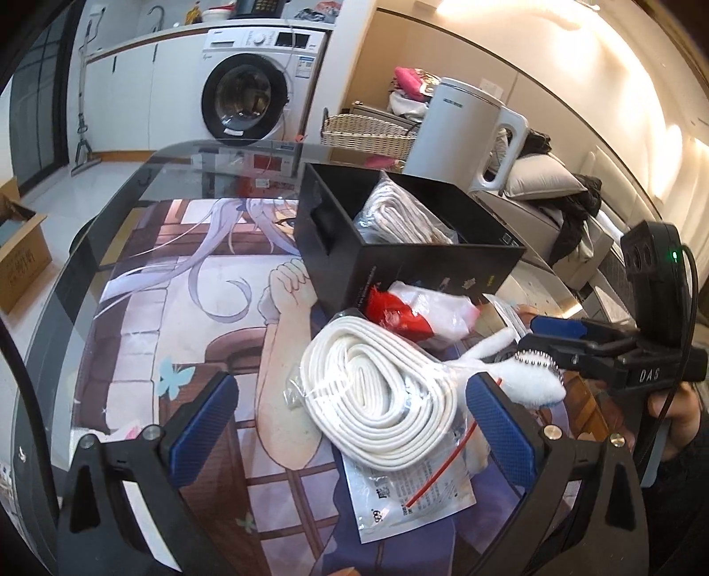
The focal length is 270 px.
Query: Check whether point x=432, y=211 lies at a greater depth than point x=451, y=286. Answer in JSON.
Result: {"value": true}
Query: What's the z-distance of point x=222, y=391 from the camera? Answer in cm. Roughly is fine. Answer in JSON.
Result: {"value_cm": 9}
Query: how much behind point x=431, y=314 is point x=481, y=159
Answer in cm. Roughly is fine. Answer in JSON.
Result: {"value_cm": 26}
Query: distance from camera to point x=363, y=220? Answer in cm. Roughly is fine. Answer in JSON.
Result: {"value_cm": 22}
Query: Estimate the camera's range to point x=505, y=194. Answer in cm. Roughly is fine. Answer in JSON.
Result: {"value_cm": 113}
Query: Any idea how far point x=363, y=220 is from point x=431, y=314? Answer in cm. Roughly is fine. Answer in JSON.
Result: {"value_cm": 10}
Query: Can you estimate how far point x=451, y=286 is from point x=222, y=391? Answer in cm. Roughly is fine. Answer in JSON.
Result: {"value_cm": 17}
